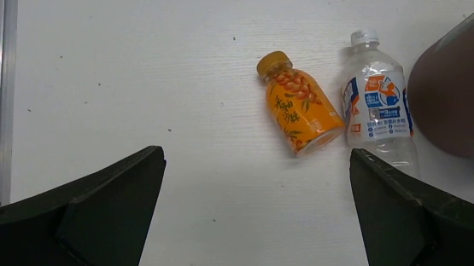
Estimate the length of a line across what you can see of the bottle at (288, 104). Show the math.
Actual size ≈ 5.9 cm
Endpoints: (272, 114), (318, 86)
Size in pixels = sqrt((318 - 272)^2 + (114 - 86)^2) = 54 px
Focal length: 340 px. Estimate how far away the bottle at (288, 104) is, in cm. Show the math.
Distance from the camera = focal length * actual size / size in pixels = 340 * 5.9 / 54 = 37.1 cm
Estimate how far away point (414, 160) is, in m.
0.354
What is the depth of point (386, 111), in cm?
35.1
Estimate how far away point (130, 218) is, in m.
0.115
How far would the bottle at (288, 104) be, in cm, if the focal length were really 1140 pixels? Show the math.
Distance from the camera = focal length * actual size / size in pixels = 1140 * 5.9 / 54 = 124.6 cm
